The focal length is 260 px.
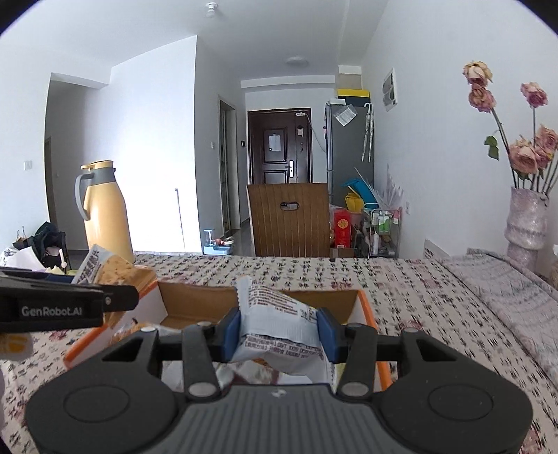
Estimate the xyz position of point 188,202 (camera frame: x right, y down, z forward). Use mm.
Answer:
(-1024, -561, 2736)

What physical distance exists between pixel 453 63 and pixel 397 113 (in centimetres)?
101.9

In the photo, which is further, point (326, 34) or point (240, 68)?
point (240, 68)

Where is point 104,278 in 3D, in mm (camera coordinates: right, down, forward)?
(-141, 21, 173)

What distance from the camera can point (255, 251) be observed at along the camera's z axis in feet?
4.00

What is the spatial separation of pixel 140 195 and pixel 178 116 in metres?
1.03

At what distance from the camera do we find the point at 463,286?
48.1 cm

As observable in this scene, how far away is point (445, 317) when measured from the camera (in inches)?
14.88

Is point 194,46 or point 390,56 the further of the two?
point 194,46

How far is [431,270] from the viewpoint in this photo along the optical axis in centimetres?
58.3

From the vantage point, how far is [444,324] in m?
0.36

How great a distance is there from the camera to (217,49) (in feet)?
8.35

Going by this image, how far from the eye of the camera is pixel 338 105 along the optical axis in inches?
104.21

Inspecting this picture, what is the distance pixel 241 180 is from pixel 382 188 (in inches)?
98.78

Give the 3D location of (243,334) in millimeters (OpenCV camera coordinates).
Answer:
(-17, 37, 112)

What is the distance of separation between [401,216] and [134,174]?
2911 millimetres

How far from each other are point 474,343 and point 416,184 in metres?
1.52

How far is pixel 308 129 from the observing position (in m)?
4.35

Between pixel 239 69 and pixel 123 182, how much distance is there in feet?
8.27

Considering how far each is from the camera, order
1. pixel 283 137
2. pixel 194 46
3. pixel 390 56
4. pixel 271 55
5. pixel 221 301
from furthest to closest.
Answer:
pixel 283 137 > pixel 271 55 > pixel 194 46 > pixel 390 56 > pixel 221 301

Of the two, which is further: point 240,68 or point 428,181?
point 240,68

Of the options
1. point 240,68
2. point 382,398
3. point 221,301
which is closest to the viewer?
point 382,398

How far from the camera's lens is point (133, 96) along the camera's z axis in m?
2.38
